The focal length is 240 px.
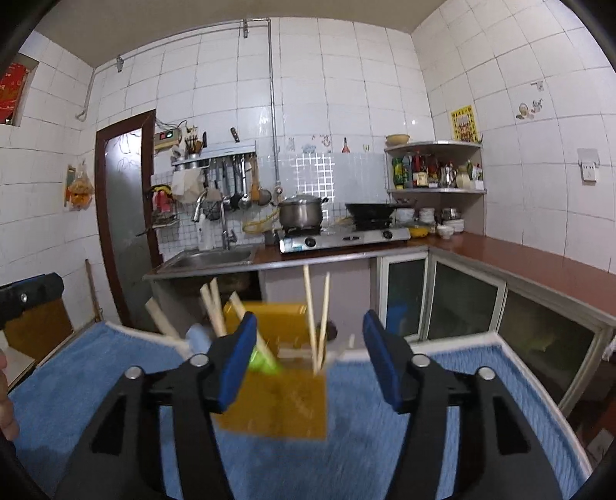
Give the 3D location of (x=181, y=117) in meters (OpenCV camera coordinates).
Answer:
(-0.929, -0.989, 1.341)

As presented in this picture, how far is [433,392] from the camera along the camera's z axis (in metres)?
0.057

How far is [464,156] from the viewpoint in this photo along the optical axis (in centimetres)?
132.6

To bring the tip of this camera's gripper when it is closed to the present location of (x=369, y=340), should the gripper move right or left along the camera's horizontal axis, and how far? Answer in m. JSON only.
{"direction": "right", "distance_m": 0.028}

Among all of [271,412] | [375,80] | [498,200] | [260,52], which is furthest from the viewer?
[375,80]

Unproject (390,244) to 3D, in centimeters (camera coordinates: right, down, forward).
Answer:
(44.1, -4.5, 121.8)

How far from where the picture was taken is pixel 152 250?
1511 millimetres

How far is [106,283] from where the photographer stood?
1.480m

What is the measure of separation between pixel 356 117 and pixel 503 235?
1.335 meters

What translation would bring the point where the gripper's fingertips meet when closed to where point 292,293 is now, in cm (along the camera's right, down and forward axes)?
(-8.2, 16.5, 103.7)

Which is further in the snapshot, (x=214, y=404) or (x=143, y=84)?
(x=143, y=84)

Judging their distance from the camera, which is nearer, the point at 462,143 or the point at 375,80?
the point at 462,143

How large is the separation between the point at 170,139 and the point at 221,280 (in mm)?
1107

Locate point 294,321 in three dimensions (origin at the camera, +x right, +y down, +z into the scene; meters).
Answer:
(-0.017, 0.082, 0.274)

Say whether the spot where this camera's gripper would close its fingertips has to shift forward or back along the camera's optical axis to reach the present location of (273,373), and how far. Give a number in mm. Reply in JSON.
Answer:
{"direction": "forward", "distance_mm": 78}

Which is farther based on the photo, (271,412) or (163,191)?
(163,191)

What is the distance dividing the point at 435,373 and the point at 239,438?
0.299 m

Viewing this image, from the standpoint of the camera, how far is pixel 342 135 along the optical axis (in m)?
1.558

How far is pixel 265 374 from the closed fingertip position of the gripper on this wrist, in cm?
12.2

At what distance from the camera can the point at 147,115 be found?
1282 mm

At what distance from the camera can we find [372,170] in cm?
164.7

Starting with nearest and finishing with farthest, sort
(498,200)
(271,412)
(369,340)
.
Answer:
(369,340), (271,412), (498,200)

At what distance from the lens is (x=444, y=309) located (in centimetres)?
110.3

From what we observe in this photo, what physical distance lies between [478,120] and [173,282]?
2175 mm

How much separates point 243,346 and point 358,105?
188.4cm

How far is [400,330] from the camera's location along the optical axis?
4.273ft

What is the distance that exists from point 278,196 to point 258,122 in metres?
0.572
